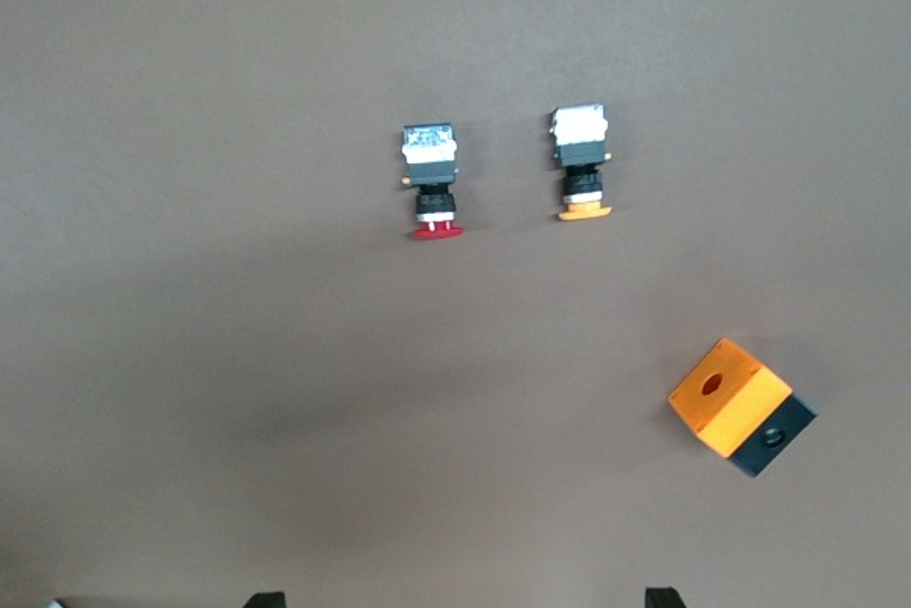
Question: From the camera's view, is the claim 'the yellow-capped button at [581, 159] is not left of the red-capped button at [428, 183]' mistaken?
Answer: no

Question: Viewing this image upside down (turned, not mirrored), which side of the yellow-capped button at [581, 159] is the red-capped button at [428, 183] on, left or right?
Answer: right

